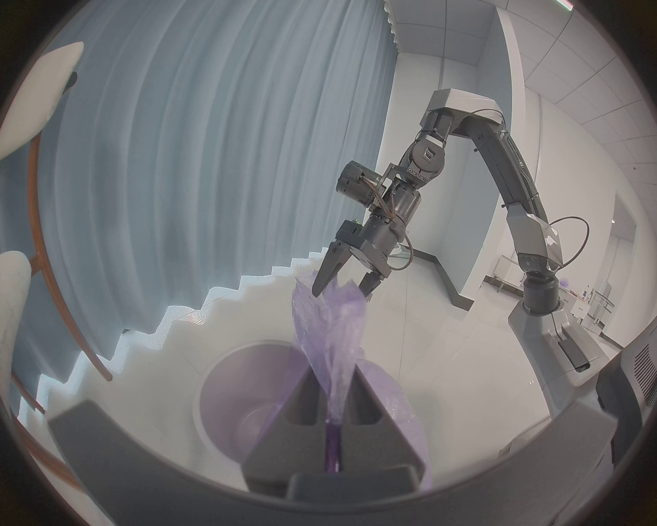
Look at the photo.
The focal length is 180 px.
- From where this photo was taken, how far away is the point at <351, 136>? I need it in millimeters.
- Roughly 1142 millimeters.
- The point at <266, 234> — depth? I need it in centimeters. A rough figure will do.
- Roughly 82 centimeters.
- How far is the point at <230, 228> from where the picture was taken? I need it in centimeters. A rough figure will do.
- Roughly 64 centimeters.
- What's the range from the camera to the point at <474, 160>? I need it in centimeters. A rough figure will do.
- Roughly 127 centimeters.
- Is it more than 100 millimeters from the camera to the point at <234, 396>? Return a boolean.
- True
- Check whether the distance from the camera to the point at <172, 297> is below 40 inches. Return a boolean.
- True
